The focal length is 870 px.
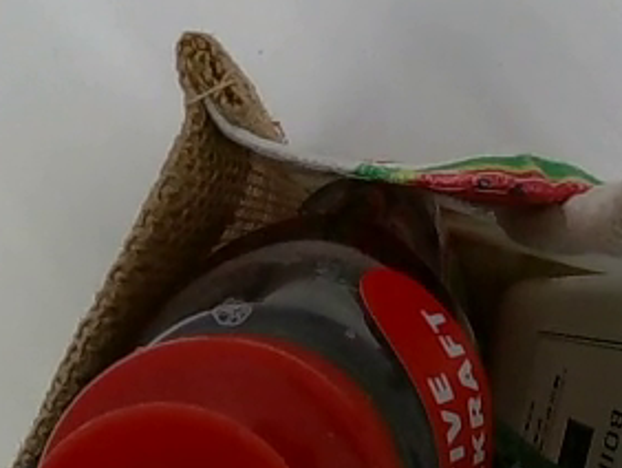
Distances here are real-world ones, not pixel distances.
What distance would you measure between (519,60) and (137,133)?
4.66 inches

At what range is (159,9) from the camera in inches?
10.74

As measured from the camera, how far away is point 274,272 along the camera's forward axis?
0.11 meters

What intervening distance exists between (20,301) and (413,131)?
0.13 m

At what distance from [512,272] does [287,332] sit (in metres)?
0.15

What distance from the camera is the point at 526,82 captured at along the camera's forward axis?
26.2 cm

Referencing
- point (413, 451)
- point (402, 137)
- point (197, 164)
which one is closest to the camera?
point (413, 451)

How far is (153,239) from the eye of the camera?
4.74 inches

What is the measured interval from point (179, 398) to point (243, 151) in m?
0.05

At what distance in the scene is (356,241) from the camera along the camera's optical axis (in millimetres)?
120

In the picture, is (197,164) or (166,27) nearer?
(197,164)

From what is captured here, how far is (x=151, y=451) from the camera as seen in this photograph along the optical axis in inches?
2.78

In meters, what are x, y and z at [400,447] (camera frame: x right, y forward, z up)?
(0.009, 0.084, -0.021)

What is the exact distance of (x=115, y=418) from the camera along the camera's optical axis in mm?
72

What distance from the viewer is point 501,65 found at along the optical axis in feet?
0.86

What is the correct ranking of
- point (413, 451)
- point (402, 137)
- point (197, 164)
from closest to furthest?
1. point (413, 451)
2. point (197, 164)
3. point (402, 137)

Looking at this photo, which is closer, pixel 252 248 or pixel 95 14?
pixel 252 248

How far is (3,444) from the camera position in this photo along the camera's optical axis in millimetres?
266

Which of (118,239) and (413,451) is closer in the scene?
(413,451)

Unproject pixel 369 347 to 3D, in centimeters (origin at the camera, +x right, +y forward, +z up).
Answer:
(0.6, 9.3, -1.2)

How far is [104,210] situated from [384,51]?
99 mm

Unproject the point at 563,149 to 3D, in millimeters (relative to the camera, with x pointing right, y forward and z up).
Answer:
(75, 259, 25)

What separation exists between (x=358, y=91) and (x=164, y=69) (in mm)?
60
